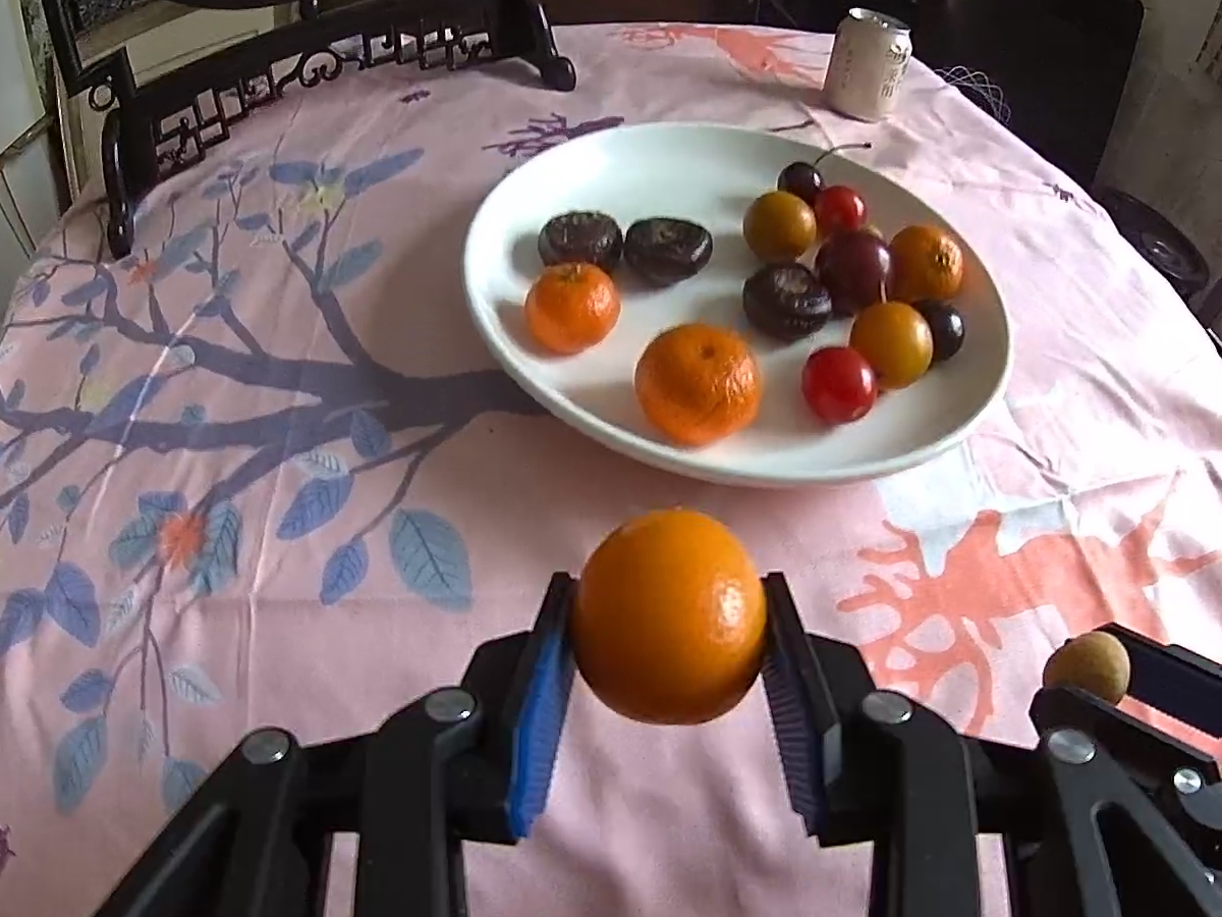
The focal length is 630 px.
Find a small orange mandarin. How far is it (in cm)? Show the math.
Position in the image: (571, 308)
Edge pixels: (526, 321), (617, 291)
Apparent size = sqrt((617 - 526)^2 + (321 - 291)^2) = 96 px
Real size: about 3.8 cm
Depth = focal length * real size / apparent size = 630 * 3.8 / 96 = 24.9 cm
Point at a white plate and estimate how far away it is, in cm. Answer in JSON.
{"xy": [684, 170], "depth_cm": 34.5}
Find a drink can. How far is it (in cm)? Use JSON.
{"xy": [871, 51], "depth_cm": 41.8}
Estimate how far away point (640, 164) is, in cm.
33.7
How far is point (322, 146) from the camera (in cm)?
37.5
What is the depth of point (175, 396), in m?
0.236
